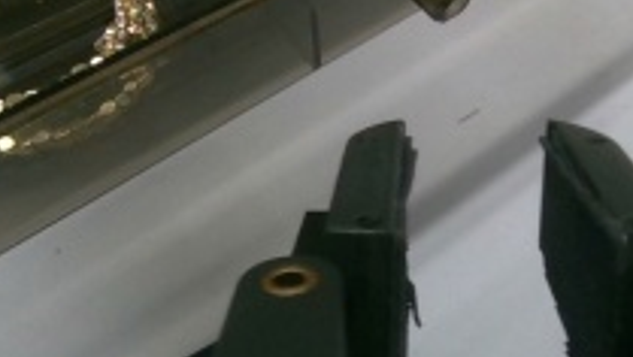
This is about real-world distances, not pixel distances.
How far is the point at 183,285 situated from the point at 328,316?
0.400 ft

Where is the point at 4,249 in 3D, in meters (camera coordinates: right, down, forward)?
(-0.049, 0.011, 0.114)

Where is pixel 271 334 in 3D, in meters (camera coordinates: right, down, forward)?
(-0.004, 0.015, 0.067)

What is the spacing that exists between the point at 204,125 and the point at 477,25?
0.423 feet

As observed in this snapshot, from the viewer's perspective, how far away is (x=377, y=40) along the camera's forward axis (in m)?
0.21

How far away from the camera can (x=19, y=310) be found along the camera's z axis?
0.605 feet

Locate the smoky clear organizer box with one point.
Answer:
(268, 40)

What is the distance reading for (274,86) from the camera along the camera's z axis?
123mm

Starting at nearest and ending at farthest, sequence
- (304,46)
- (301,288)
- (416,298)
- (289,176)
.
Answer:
(301,288) < (304,46) < (416,298) < (289,176)

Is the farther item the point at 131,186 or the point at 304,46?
the point at 131,186

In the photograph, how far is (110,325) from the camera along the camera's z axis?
0.18 m

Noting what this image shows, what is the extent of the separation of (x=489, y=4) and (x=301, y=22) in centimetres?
12.9

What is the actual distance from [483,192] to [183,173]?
88 millimetres

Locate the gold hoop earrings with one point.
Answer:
(10, 16)

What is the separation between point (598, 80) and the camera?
0.667ft

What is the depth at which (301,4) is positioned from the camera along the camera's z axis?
0.11 m

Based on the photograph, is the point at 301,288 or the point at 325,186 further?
the point at 325,186

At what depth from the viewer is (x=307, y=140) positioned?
20.1 cm

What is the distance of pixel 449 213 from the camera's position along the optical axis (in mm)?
187
